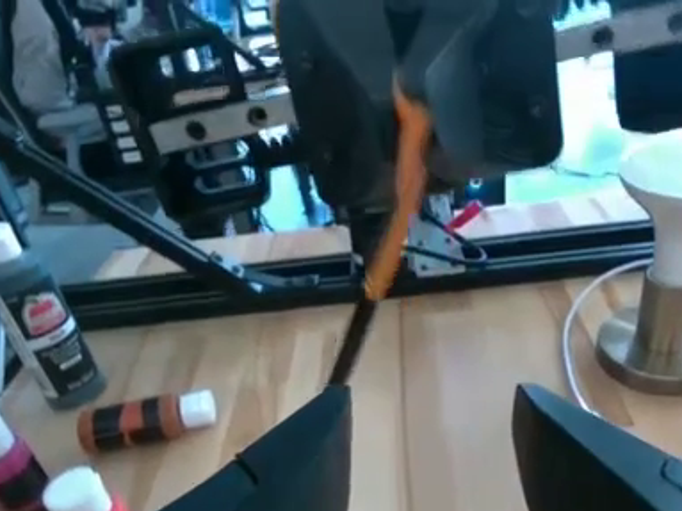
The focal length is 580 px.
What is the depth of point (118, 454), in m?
0.45
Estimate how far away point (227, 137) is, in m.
0.17
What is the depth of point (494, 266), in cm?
58.4
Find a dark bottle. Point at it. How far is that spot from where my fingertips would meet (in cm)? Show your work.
Where the fingertips would meet: pixel (446, 413), depth ≈ 10.9 cm
Dark bottle: pixel (20, 287), depth ≈ 43.8 cm
Forward = object depth - fingertip depth = 43.8 - 10.9 = 32.9 cm
Right of the fingertips ≈ -29.2 cm
Down from the fingertips ≈ -3.9 cm
Straight-line distance = sqrt(forward^2 + right^2 + down^2) = sqrt(32.9^2 + (-29.2)^2 + (-3.9)^2) = 44.2 cm
